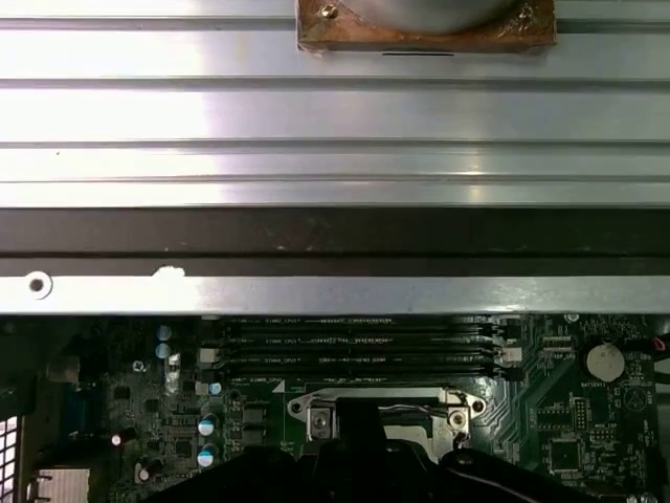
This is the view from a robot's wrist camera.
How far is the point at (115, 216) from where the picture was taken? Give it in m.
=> I'd estimate 0.071 metres.
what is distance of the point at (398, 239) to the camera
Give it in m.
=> It's 0.071 metres away.
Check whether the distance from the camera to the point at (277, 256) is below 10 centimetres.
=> Yes
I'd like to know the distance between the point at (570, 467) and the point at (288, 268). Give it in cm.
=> ~22.1 centimetres
